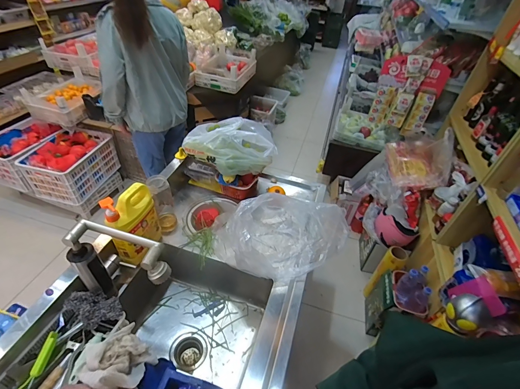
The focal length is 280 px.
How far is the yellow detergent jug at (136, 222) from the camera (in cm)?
80.3
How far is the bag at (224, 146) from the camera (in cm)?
104.9
